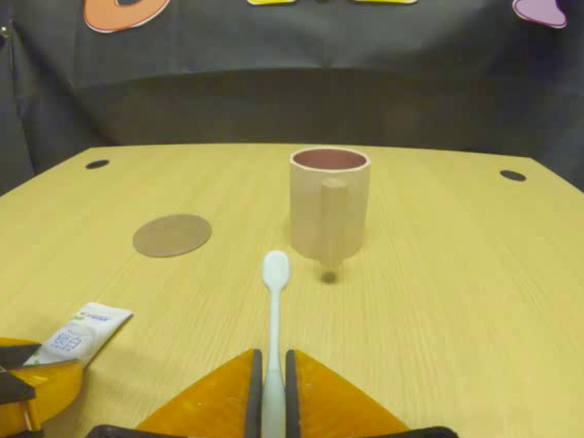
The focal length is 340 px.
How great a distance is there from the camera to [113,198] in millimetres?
443

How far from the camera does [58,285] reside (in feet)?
0.868

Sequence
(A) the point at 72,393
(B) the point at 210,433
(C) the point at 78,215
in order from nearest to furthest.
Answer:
1. (B) the point at 210,433
2. (A) the point at 72,393
3. (C) the point at 78,215

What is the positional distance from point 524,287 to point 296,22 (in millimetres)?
622

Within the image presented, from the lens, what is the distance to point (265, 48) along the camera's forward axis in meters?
0.571

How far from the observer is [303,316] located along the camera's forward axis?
9.75 inches

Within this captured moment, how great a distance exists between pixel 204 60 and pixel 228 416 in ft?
2.265

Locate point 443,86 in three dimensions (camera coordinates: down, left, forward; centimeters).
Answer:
(-29.2, -30.2, 55.1)

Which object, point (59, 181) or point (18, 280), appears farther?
point (59, 181)

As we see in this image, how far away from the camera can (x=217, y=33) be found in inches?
22.24

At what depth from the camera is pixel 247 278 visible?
11.36 inches

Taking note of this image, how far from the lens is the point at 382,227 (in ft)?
1.203

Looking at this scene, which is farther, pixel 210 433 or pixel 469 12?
pixel 469 12

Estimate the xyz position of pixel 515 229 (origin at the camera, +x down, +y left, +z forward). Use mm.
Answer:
(17, -281, 347)

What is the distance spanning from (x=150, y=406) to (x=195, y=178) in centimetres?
40.4

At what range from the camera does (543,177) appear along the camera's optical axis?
19.78 inches

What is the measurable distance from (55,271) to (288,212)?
28.4 centimetres
